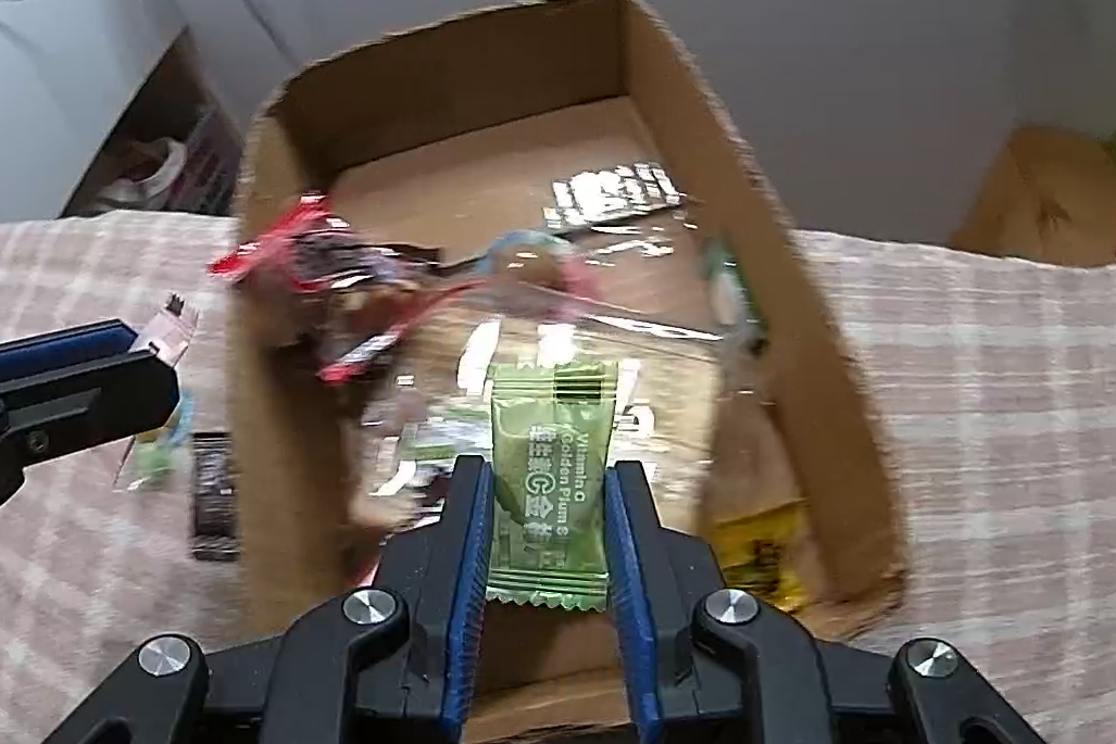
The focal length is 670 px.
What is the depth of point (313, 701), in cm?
6.2
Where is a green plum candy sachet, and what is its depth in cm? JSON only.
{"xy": [550, 492], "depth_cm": 12.4}
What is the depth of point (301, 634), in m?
0.07
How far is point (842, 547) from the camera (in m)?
0.18
